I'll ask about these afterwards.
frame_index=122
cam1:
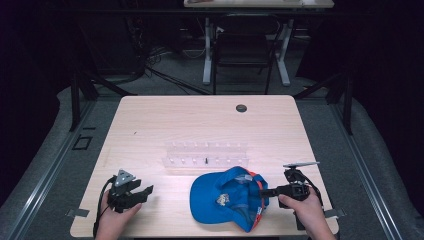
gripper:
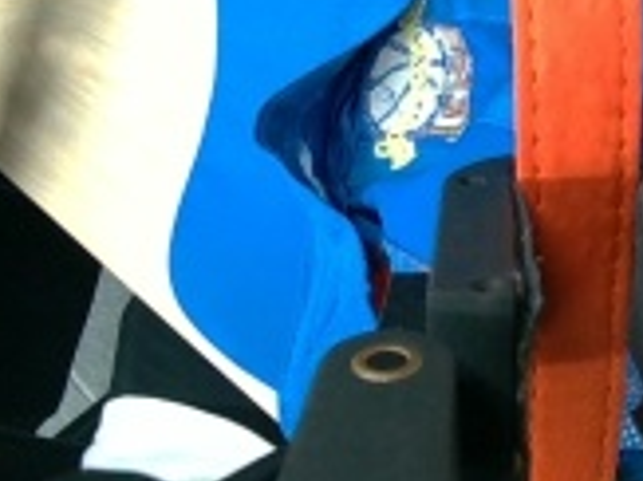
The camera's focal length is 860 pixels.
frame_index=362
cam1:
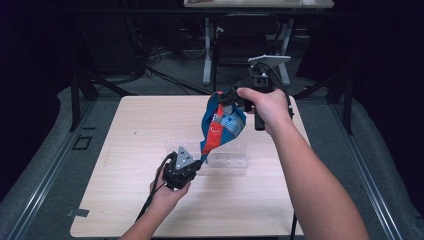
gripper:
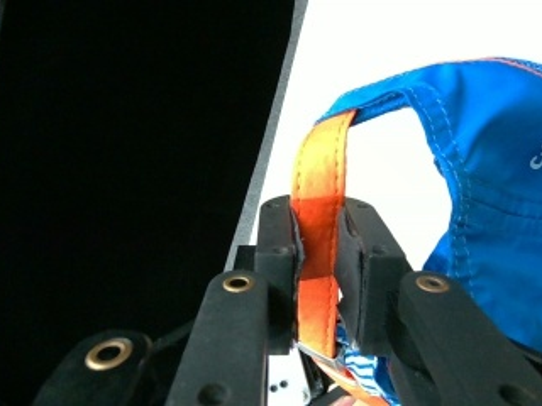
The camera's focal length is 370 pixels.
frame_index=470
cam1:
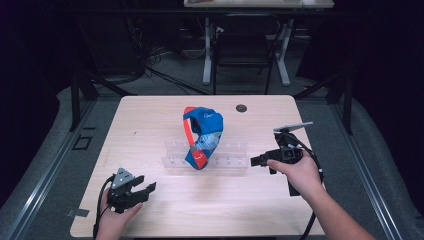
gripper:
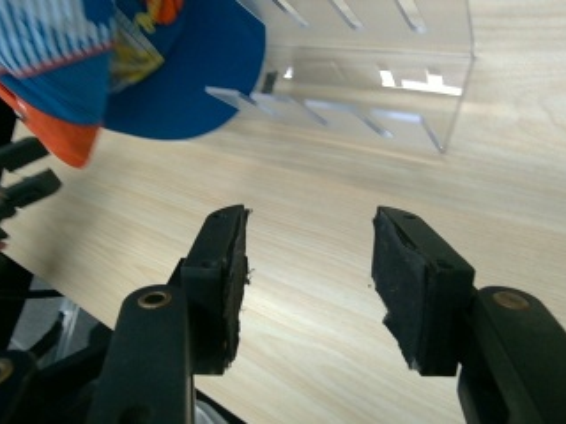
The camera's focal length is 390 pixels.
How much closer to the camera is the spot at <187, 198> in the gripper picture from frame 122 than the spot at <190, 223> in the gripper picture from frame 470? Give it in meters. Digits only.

0.074

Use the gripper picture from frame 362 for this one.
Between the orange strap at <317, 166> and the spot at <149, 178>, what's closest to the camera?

orange strap at <317, 166>

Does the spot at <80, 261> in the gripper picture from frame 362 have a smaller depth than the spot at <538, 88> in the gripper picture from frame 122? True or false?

false

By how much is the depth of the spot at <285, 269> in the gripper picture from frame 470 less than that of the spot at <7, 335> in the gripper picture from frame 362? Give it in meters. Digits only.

0.808

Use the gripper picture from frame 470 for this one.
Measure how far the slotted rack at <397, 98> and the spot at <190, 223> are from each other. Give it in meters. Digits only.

0.196

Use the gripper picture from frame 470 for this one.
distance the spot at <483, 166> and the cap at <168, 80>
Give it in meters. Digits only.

0.197

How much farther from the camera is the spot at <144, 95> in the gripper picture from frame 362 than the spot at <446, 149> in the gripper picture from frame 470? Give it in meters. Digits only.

0.946

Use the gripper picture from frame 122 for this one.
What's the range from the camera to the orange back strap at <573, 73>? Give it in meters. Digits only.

0.090

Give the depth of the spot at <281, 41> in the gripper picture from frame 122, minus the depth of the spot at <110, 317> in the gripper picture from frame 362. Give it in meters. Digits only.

-1.008

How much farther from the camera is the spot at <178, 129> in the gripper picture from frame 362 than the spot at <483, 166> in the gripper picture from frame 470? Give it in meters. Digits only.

1.035

